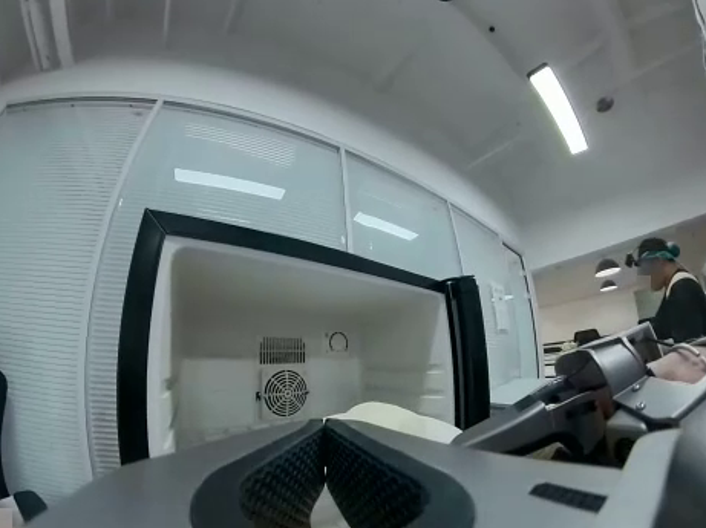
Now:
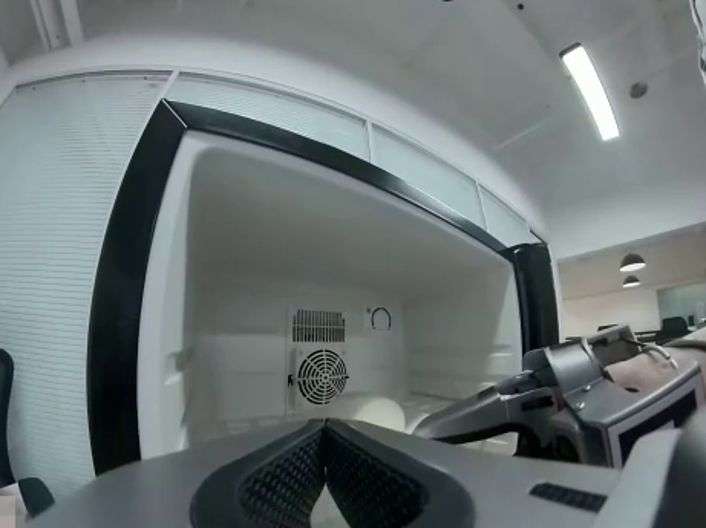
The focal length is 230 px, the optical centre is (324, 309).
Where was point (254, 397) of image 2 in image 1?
[228, 410]
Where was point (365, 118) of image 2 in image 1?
[339, 145]
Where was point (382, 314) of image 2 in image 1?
[339, 337]
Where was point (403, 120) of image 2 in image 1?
[376, 145]
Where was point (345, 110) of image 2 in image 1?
[320, 139]
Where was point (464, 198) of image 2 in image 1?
[435, 218]
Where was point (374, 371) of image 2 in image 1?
[332, 386]
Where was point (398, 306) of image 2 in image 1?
[354, 330]
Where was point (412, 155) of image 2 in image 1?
[385, 179]
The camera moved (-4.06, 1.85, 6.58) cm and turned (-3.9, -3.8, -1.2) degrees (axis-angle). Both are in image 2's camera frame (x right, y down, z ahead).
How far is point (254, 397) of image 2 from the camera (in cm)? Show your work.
Match in image 1: (228, 410)
Lens distortion: too large to triangulate
Depth ≈ 27.9 cm
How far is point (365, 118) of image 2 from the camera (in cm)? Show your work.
Match in image 1: (339, 145)
Lens distortion: too large to triangulate
Depth ≈ 112.4 cm
